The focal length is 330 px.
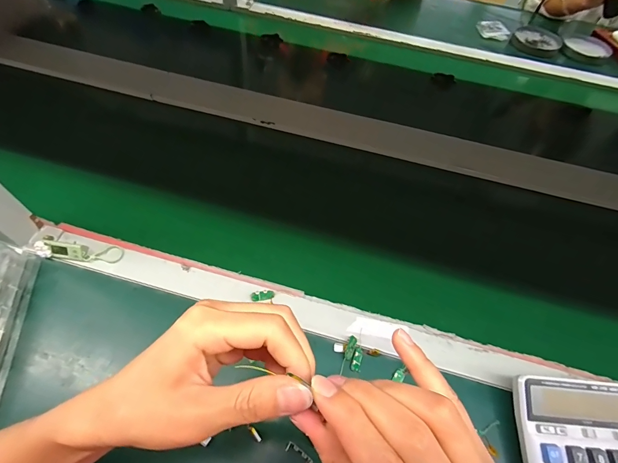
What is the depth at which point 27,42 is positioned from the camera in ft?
2.253

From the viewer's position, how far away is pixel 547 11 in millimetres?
897

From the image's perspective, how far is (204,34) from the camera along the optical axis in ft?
2.594

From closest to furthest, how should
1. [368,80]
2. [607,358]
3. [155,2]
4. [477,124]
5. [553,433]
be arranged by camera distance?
[553,433]
[607,358]
[155,2]
[368,80]
[477,124]

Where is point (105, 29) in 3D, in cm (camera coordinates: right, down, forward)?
(-52.4, -51.9, 84.1)

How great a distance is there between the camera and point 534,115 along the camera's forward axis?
1071 millimetres

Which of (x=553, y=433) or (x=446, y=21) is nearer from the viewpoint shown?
(x=553, y=433)

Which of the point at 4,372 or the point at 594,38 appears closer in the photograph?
the point at 4,372

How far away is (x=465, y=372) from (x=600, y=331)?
2.265ft

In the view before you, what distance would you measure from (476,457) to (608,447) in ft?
1.014

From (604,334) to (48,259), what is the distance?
1134 mm

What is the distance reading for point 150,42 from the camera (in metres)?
0.839

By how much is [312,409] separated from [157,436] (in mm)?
75

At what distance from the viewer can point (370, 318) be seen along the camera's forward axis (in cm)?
41.7

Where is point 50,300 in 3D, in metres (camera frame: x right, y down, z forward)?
(-0.315, 0.085, 0.399)

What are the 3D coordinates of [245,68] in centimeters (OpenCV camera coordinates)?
(-19.1, -49.3, 98.9)

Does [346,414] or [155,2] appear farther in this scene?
[155,2]

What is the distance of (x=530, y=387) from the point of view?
1.139 ft

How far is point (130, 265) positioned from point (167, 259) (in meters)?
0.047

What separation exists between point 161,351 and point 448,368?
33.8 centimetres

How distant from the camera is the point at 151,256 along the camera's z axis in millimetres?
436

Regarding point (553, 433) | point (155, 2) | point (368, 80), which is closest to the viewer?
point (553, 433)

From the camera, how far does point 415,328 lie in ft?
1.371
